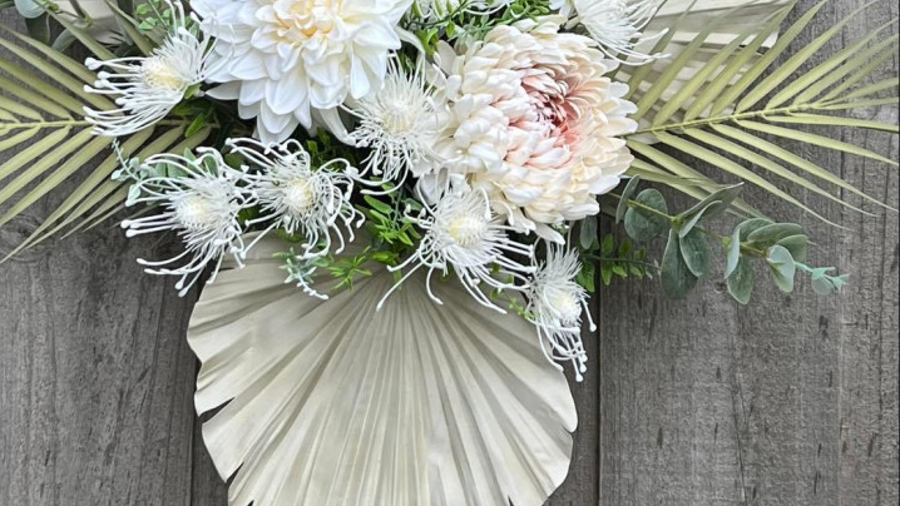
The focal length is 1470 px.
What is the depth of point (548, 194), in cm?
81.6
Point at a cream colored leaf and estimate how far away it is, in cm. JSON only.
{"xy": [369, 441], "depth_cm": 89.0}
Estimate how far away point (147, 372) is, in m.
0.969
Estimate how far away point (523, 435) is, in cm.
89.3
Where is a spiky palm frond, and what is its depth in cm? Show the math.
Position in the image: (760, 108)
Edge pixels: (632, 137), (896, 82)
Size in pixels = √((896 − 632)² + (137 − 82)²) = 270 px
Physical size ≈ 16.6 cm
Depth = focal length × physical size ÷ size in pixels = 1470 × 16.6 ÷ 270 = 90.4 cm
